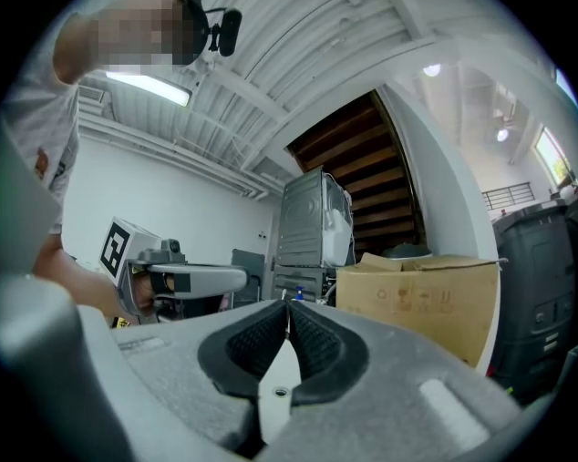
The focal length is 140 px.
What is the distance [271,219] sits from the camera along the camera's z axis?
3.226 metres

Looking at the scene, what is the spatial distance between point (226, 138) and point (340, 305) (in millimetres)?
2573

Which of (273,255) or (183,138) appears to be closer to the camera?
(183,138)

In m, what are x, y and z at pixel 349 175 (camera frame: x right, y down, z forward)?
(0.874, -0.801, 1.801)

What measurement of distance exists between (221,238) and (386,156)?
2829 mm

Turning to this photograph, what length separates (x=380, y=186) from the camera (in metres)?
1.692

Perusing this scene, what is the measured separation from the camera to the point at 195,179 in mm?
2153

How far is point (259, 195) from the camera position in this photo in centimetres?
282.2

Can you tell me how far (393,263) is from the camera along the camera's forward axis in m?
0.759

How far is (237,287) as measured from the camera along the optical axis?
13.4 cm

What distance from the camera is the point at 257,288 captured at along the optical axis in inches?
94.90

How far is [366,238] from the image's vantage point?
2.486 metres

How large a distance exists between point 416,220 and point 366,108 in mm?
1706

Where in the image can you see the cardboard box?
[420,302]

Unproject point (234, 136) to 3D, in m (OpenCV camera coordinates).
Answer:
(-0.823, -1.431, 1.749)

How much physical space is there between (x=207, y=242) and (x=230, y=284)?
2.437 meters

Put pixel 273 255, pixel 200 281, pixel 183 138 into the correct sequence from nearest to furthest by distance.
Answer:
pixel 200 281, pixel 183 138, pixel 273 255

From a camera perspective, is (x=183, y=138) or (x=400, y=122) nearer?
(x=400, y=122)
